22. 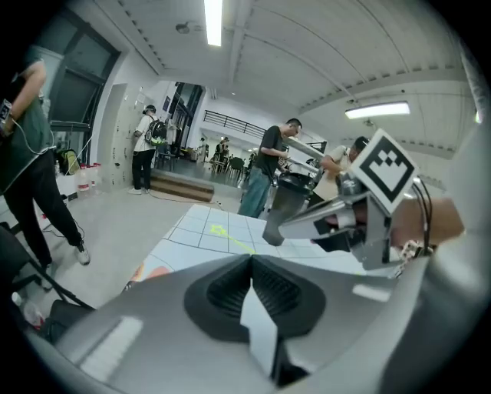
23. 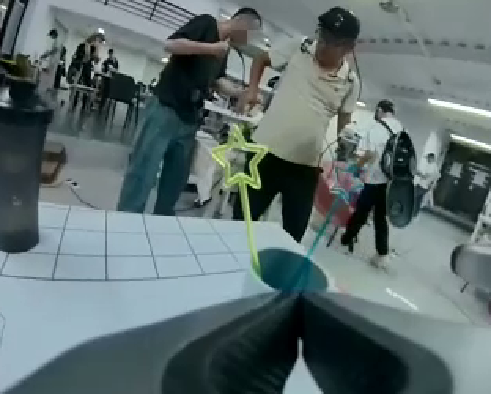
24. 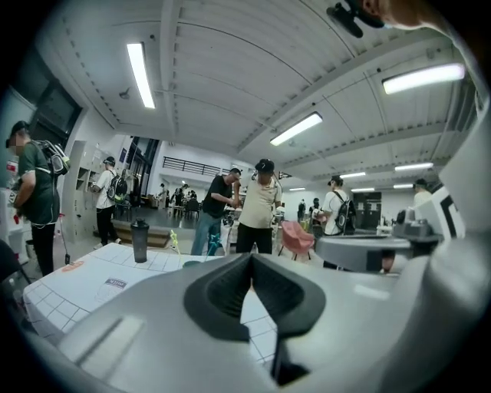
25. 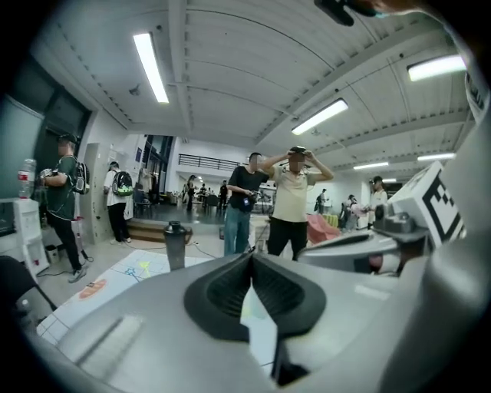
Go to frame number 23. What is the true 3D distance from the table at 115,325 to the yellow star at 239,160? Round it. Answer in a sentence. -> That's roughly 1.29 m.
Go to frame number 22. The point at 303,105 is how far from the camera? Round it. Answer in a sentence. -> The depth is 2.27 m.
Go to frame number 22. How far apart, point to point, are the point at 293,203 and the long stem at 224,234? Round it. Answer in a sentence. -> It comes to 0.20 m.
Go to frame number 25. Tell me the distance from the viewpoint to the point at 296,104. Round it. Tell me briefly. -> Looks like 1.63 m.
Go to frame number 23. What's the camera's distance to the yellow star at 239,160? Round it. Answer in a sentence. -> The yellow star at 239,160 sits about 1.48 m away.
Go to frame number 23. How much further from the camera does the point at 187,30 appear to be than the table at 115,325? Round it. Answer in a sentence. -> My estimate is 0.95 m.
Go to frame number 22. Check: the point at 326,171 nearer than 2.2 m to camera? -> Yes.
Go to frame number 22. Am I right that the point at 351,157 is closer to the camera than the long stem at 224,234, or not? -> No.
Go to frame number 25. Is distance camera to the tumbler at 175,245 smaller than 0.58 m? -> Yes.
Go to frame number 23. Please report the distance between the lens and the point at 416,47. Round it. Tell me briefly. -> Roughly 2.37 m from the viewpoint.
